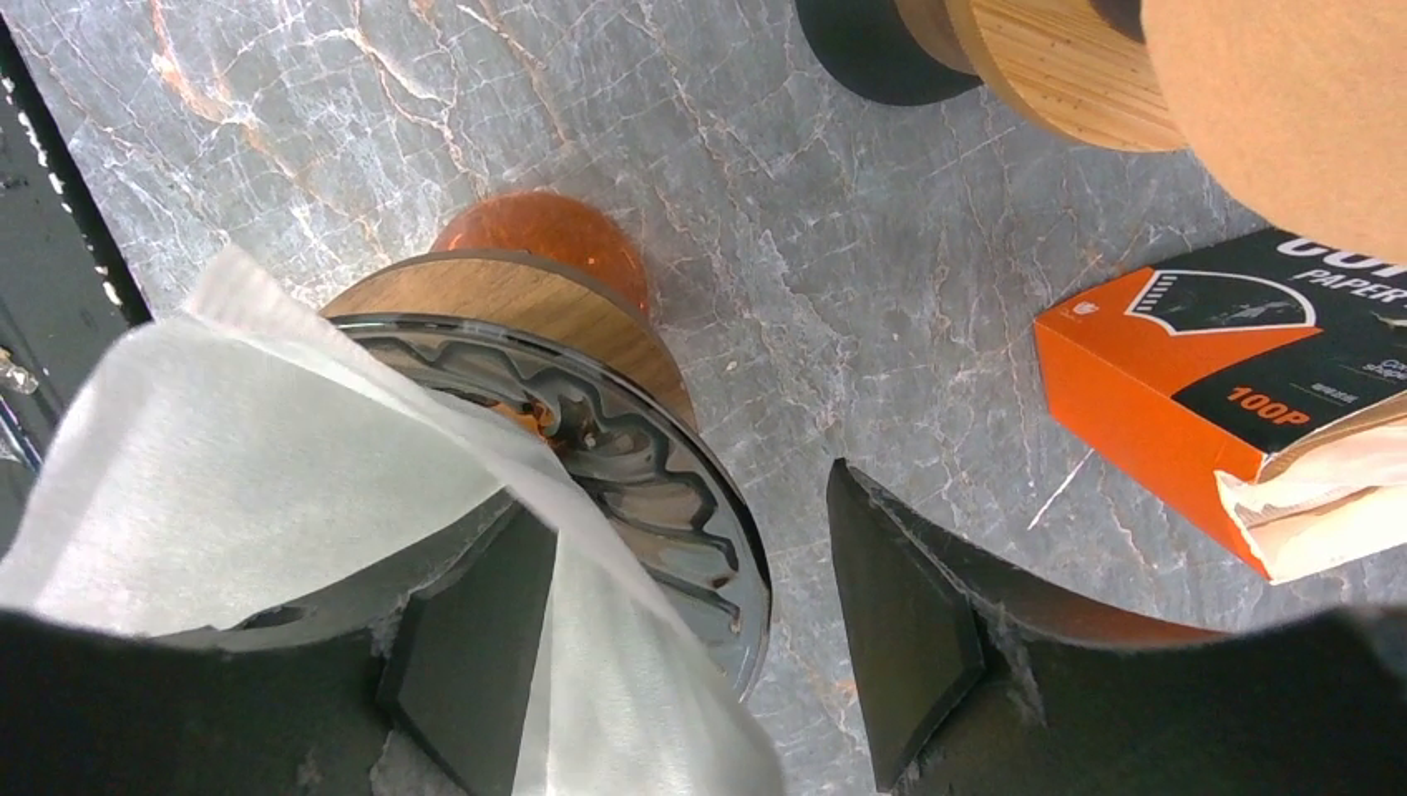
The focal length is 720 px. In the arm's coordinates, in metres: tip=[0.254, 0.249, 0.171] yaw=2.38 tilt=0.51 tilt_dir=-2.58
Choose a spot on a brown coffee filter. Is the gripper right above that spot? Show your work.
Brown coffee filter: at (1281, 70)
Where the gripper would land: (645, 293)
Error right in the image ≈ 0.063 m
Error up in the image ≈ 0.077 m
Image right, in the arm's axes = (cos(yaw), sin(yaw)) = (cos(2.38), sin(2.38)) = (-0.724, 0.690)
Image up, in the arm's axes = (-sin(yaw), cos(yaw)) = (-0.690, -0.724)
Move = error right · image right + error up · image up = 0.063 · (-0.724, 0.690) + 0.077 · (-0.690, -0.724) = (-0.099, -0.012) m
New position = tip + move = (0.254, 0.249) + (-0.099, -0.012) = (0.155, 0.237) m
Distance to move = √((-0.099)² + (-0.012)²) = 0.100 m
Lined up (within 0.02 m)? 0.100 ≥ 0.02, so no
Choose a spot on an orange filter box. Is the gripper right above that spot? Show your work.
Orange filter box: at (1223, 360)
Where the gripper would land: (645, 293)
Error right in the image ≈ 0.192 m
Error up in the image ≈ -0.009 m
Image right, in the arm's axes = (cos(yaw), sin(yaw)) = (cos(2.38), sin(2.38)) = (-0.724, 0.690)
Image up, in the arm's axes = (-sin(yaw), cos(yaw)) = (-0.690, -0.724)
Move = error right · image right + error up · image up = 0.192 · (-0.724, 0.690) + (-0.009) · (-0.690, -0.724) = (-0.133, 0.139) m
New position = tip + move = (0.254, 0.249) + (-0.133, 0.139) = (0.121, 0.388) m
Distance to move = √((-0.133)² + 0.139²) = 0.192 m
Lined up (within 0.02 m)? 0.192 ≥ 0.02, so no
